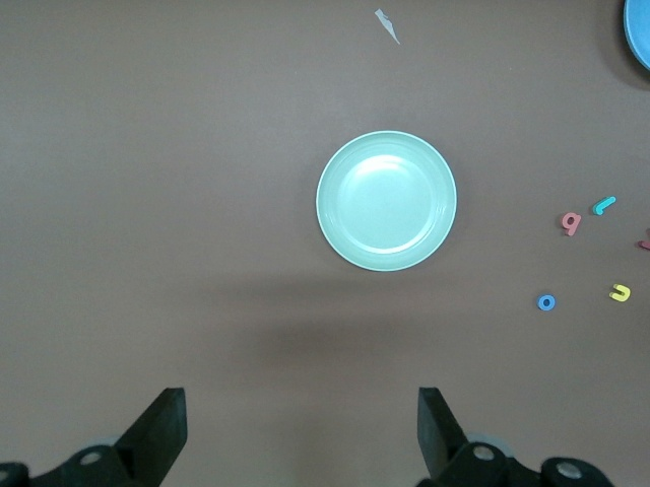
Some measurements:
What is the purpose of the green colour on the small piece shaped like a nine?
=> That piece is pink, not green.
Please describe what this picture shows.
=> The picture shows a grey-brown surface viewed from above, with a pale mint-green plate, several small colourful number-shaped pieces on the right, part of a blue object in the upper right corner, and two black gripper fingers at the bottom.
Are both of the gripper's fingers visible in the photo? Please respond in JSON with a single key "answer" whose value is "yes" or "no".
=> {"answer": "yes"}
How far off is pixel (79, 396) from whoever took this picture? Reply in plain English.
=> It's 63 cm away.
